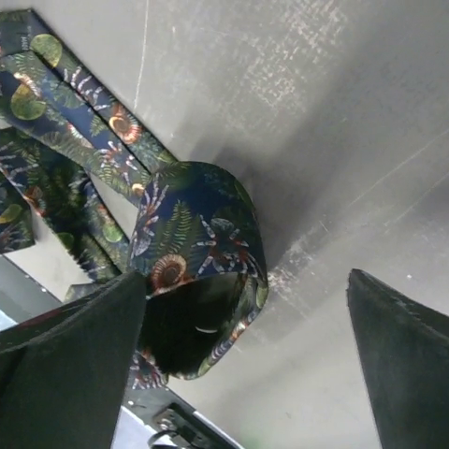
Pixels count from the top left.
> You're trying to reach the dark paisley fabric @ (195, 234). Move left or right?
left
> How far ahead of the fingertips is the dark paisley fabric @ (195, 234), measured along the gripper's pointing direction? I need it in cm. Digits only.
1.9
